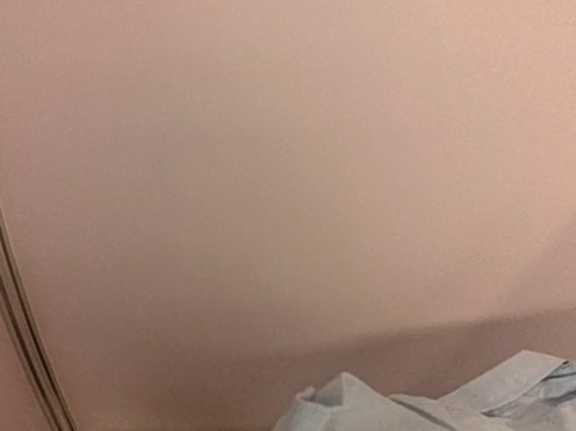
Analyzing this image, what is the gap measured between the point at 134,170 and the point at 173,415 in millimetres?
400

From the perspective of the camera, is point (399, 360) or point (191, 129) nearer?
point (191, 129)

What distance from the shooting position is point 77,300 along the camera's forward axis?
1.844 feet

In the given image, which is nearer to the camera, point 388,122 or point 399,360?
point 388,122

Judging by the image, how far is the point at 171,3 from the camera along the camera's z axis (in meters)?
0.427

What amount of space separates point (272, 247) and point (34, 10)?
0.390m

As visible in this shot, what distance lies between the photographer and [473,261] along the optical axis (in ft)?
1.953

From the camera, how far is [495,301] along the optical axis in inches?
24.76

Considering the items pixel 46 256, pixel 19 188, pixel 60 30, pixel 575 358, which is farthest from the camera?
pixel 575 358

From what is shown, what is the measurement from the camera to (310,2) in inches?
17.37

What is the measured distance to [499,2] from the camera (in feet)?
1.486

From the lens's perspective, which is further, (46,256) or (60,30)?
(46,256)

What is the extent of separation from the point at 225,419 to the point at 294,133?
460 millimetres

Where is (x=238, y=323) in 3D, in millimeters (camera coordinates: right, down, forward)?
(-65, 143, 598)

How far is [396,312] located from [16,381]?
0.537 meters

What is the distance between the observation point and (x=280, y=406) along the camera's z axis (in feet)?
2.200

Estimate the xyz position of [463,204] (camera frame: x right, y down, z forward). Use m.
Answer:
(0.222, -0.014, 0.558)

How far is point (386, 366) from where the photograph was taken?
656 millimetres

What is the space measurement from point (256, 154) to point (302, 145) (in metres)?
0.052

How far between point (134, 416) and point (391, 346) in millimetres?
417

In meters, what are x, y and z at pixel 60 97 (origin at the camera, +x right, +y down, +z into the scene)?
(-0.248, -0.131, 0.453)

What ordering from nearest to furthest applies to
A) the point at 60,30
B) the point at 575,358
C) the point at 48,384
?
the point at 60,30 → the point at 48,384 → the point at 575,358

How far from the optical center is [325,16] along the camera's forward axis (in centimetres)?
44.9
